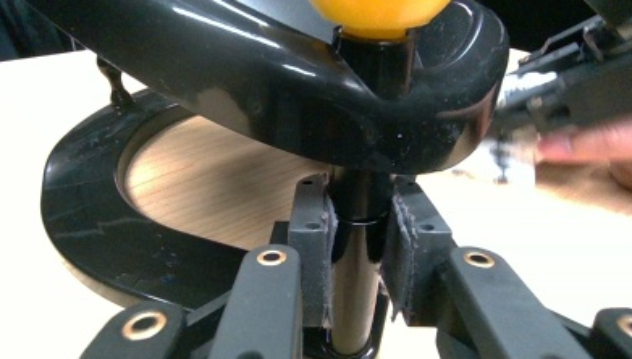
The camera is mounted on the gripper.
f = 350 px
Where along the depth axis is the spot at (130, 168), counting from the camera? Tell me briefly.
Answer: The spot at (130, 168) sits about 239 mm away.
How far is the spot at (312, 215) away from the spot at (130, 168)? Tell me briefly.
Answer: Roughly 202 mm.
Nearer to camera: the spot at (312, 215), or the spot at (555, 178)? Tell me briefly.
Answer: Should be the spot at (312, 215).
camera distance: the spot at (246, 29) less than the spot at (566, 287)?
Answer: Yes.
how about the spot at (33, 251), is it farther than 80 mm from the camera
Answer: Yes.
